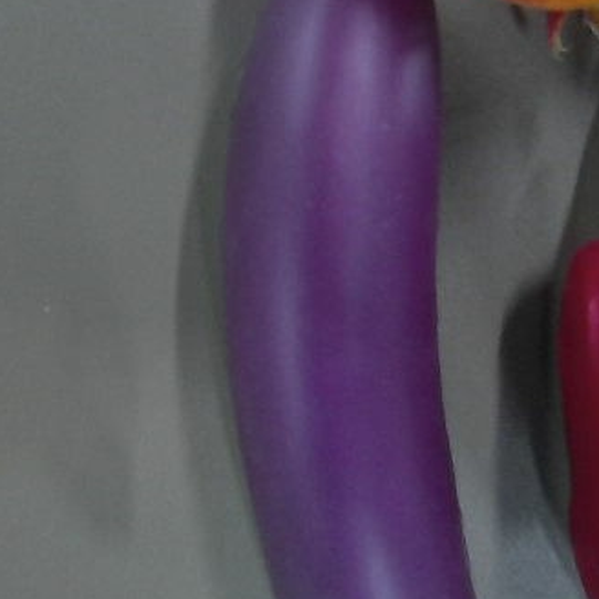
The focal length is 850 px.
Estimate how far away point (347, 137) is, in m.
0.141
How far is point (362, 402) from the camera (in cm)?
14.6
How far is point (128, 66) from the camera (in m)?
0.175
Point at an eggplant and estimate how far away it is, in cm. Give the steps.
Position in the image: (329, 207)
Edges: (227, 327), (436, 309)
Span in pixels = sqrt((436 - 227)^2 + (327 - 309)^2) = 210 px
Actual span ≈ 3.8 cm
Distance = focal length * actual span / span in pixels = 850 * 3.8 / 210 = 15.4 cm
